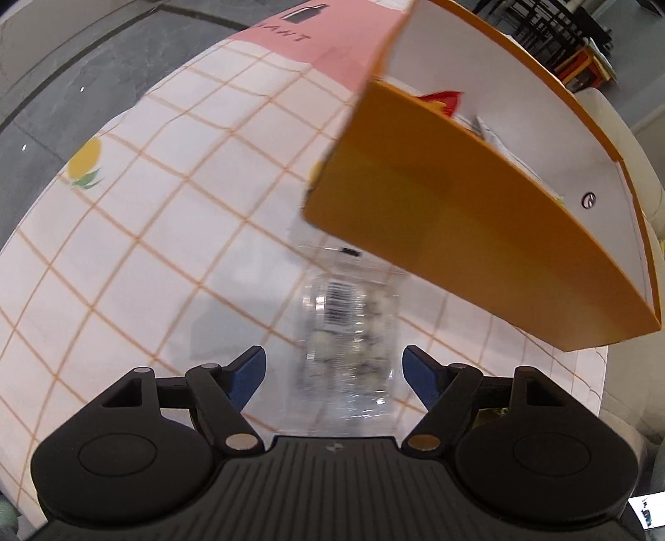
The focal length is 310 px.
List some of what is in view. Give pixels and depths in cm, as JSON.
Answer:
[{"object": "cloth", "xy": [166, 208], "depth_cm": 16.6}, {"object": "orange box", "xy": [457, 217], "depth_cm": 13.8}, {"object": "red packet", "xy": [443, 100], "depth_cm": 18.7}]

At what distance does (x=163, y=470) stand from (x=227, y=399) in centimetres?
3.3

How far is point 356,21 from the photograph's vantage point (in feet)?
0.996

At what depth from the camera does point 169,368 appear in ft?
0.474

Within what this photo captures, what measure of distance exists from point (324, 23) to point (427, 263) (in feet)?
1.041

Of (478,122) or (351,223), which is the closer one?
(351,223)

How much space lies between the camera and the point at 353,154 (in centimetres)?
12.7

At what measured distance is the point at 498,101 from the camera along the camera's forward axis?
0.248m

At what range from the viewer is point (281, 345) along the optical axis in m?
0.168

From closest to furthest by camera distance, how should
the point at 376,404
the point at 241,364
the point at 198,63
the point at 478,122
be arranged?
the point at 241,364
the point at 376,404
the point at 198,63
the point at 478,122

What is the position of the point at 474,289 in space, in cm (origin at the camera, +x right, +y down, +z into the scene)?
(9.4, 0.7, 19.6)

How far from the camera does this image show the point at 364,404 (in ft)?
0.565

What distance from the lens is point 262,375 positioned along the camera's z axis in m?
0.130

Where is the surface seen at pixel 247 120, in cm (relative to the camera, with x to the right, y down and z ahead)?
(-6.4, -11.6, 20.1)

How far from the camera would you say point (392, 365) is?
182 mm

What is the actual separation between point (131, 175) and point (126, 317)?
0.304ft

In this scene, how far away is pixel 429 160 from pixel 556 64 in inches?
125.98

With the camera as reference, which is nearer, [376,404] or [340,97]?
[376,404]
